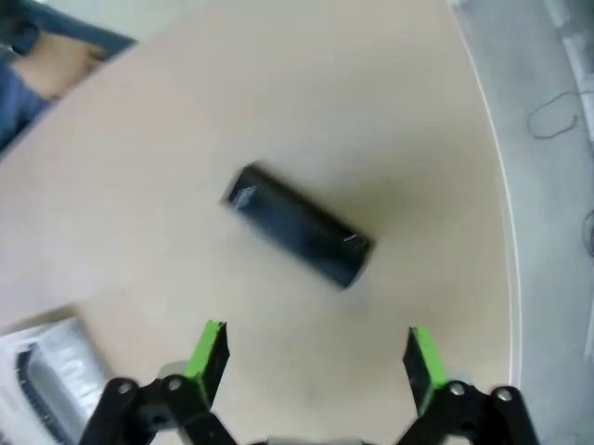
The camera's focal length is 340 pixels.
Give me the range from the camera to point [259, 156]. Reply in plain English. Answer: From the lens, point [259, 156] is about 26.5 cm away.
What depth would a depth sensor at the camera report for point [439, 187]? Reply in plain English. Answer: The camera sees point [439, 187] at a depth of 24.2 cm.
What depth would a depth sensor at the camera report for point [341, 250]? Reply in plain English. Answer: The distance from the camera to point [341, 250] is 22.5 cm.
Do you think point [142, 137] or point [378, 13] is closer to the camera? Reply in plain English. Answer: Between point [378, 13] and point [142, 137], the nearer to the camera turns out to be point [378, 13].
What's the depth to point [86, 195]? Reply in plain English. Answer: The depth of point [86, 195] is 31.7 cm.
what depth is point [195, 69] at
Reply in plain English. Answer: In camera coordinates, point [195, 69] has a depth of 25.7 cm.
